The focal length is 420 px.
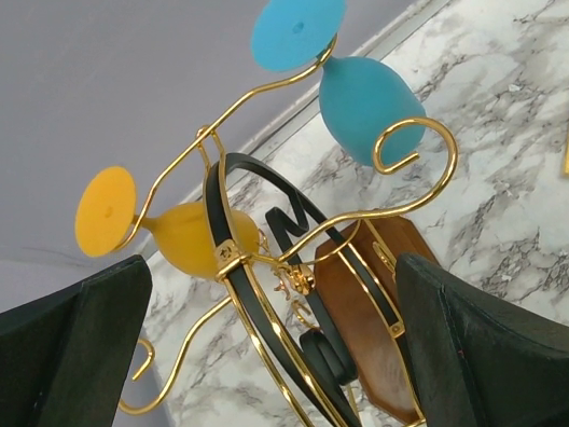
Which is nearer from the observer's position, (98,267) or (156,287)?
(156,287)

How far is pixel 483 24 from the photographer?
1.585 feet

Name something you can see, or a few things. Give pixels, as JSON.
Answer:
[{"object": "blue glass", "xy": [368, 102]}, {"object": "wine glass rack", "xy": [299, 270]}, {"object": "orange glass", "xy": [197, 237]}]

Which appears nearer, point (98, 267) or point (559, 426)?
point (559, 426)

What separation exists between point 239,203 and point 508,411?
54.6 cm

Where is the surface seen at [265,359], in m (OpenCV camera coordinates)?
(-0.009, 0.073, 0.213)

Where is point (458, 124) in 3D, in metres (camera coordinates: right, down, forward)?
(0.197, -0.101, 0.472)

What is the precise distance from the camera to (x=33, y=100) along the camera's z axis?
43.5 cm

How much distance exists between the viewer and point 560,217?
40.1 centimetres

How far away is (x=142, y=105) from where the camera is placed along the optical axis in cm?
49.9

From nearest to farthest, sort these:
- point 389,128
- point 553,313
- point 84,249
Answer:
point 389,128
point 84,249
point 553,313

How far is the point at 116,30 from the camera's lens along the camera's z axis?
1.363 ft

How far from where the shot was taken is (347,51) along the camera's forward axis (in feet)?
1.858

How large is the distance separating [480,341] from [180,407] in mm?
579

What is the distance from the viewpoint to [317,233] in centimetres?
24.4

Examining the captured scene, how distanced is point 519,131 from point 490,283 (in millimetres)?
163

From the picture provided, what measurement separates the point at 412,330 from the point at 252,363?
0.442m

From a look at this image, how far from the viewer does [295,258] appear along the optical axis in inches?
11.86
